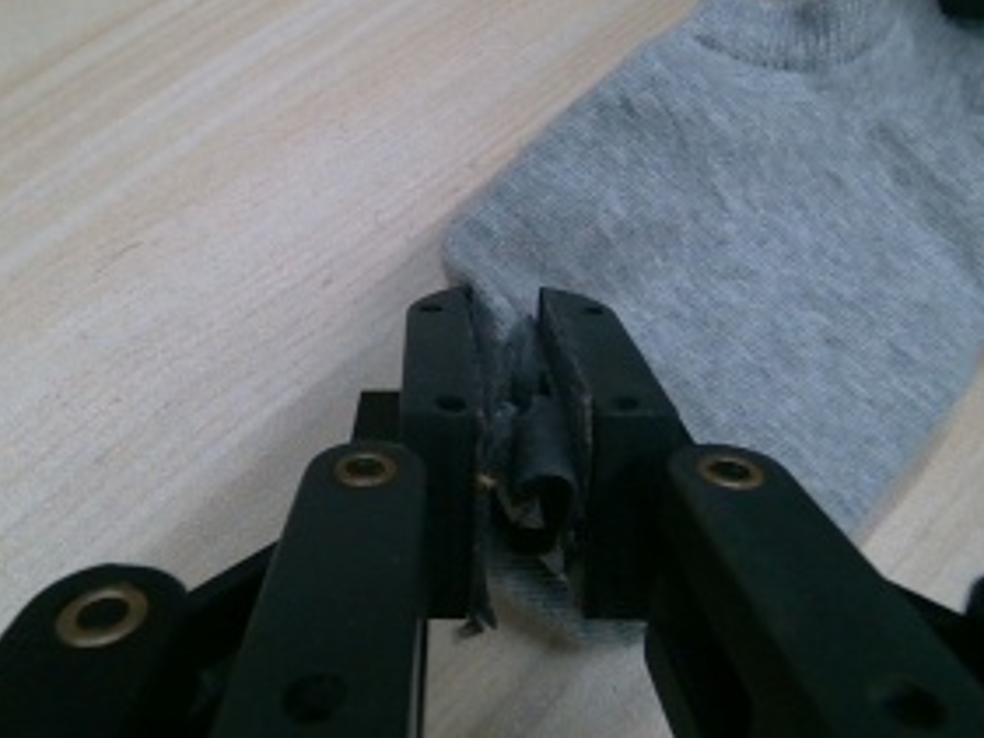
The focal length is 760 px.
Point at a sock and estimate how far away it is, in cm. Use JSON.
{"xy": [803, 190], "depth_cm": 12.6}
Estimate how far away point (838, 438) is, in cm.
10.5
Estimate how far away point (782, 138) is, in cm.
13.1
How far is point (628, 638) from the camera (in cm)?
10.8
